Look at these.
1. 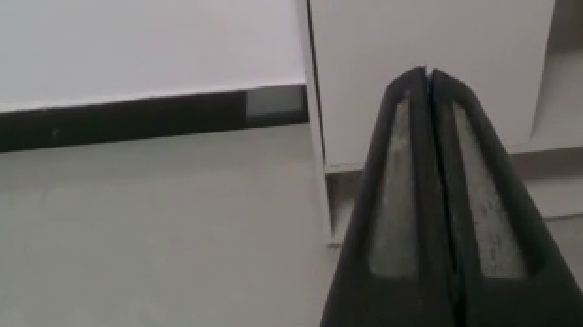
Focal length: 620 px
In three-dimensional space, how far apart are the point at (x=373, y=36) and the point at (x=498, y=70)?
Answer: About 4.7 inches
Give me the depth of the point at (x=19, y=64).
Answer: About 28.4 inches
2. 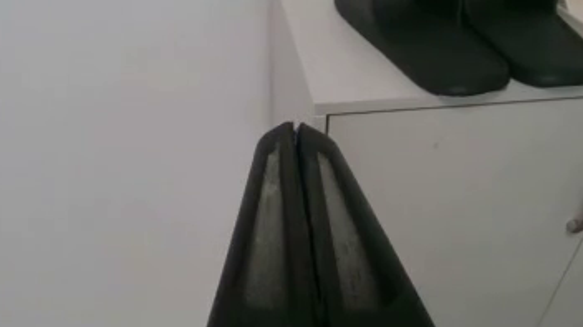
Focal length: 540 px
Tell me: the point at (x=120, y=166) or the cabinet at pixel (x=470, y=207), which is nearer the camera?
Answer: The cabinet at pixel (x=470, y=207)
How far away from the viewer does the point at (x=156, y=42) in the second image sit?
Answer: About 19.6 inches
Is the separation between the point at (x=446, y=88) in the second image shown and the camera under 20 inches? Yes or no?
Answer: Yes
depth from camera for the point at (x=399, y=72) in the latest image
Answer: About 12.5 inches
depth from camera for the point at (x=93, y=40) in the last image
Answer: About 19.2 inches
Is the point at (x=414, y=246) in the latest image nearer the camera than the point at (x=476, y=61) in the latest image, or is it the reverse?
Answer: The point at (x=476, y=61) in the latest image
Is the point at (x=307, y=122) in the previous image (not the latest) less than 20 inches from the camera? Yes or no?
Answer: No
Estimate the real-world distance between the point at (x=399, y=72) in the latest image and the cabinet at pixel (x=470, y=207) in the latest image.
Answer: About 4.3 inches
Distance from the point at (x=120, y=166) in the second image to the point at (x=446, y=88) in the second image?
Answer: About 15.4 inches
